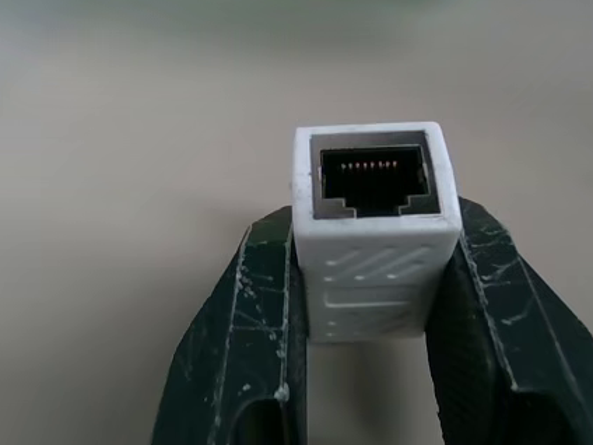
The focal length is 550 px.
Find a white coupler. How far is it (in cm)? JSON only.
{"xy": [374, 219], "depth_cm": 7.1}
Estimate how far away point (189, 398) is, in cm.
5.8
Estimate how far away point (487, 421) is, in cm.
6.1
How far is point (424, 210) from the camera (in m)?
0.07
